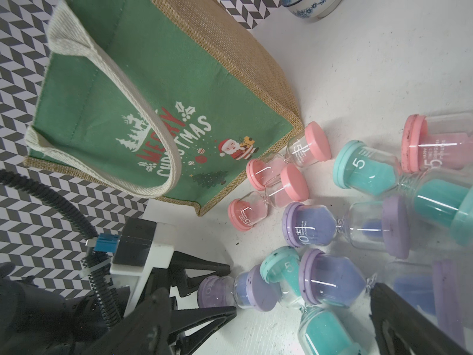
The remaining forward travel before the fingers are even with the canvas bag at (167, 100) is 6.5 inches.
Seen from the wrist camera, the canvas bag sits off the gripper axis vertically, at 2.7 inches up.
Relative to the end effector, the canvas bag falls on the left.
